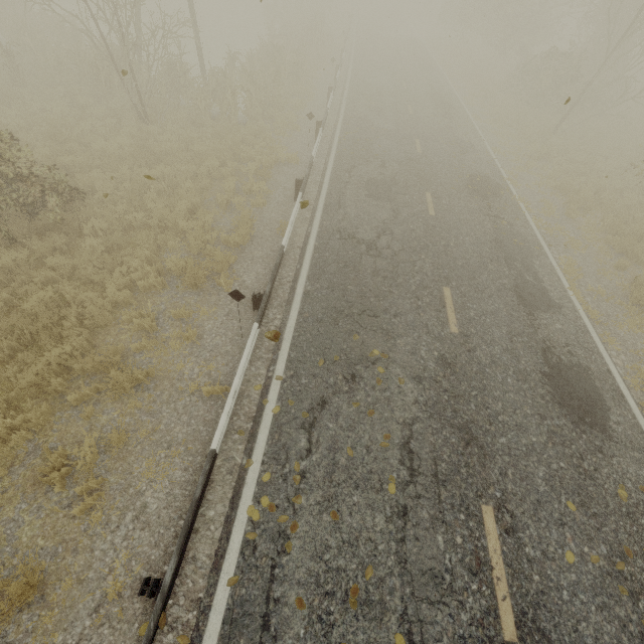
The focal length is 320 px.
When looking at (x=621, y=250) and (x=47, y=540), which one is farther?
(x=621, y=250)

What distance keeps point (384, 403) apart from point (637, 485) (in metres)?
4.44

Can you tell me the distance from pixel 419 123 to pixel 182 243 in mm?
14029

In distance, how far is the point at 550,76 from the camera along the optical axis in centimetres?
1941

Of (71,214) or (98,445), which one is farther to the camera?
(71,214)

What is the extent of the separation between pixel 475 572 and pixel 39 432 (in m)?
6.98

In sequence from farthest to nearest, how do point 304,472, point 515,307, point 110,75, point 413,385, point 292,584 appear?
point 110,75, point 515,307, point 413,385, point 304,472, point 292,584

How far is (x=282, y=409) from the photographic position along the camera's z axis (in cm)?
575

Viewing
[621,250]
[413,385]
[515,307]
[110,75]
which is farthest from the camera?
[110,75]

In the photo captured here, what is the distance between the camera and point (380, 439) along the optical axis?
549cm

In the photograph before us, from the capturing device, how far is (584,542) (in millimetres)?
4789

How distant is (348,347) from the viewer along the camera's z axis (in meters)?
6.72

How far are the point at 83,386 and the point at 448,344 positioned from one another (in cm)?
703

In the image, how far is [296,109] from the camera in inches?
636

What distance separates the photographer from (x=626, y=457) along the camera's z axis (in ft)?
19.1

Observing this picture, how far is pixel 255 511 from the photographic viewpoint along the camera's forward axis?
4676 millimetres

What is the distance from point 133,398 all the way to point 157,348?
1112mm

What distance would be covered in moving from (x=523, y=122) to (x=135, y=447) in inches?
976

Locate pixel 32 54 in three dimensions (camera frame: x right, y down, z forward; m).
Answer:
(-13.60, -12.56, 15.13)

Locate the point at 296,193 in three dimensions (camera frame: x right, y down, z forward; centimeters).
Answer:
(-84, -418, 1048)

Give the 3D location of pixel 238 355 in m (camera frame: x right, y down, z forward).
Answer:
(-1.70, 0.69, 6.58)

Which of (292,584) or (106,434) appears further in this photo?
(106,434)

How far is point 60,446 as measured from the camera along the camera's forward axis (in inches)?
194
